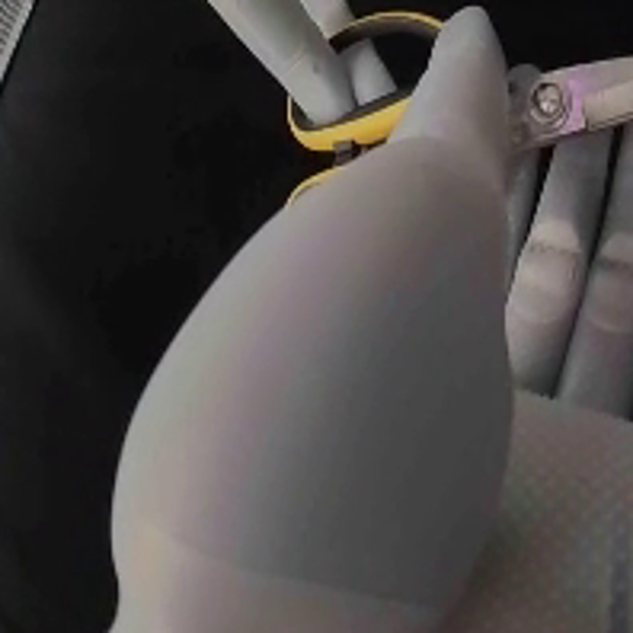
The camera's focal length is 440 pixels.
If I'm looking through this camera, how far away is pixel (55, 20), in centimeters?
91.3 cm
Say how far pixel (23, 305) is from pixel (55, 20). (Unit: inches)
24.2 in
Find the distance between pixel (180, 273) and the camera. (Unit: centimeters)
61.5 cm
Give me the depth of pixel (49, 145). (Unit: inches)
31.6 in
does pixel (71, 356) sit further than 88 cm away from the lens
no
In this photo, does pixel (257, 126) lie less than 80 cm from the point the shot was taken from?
yes
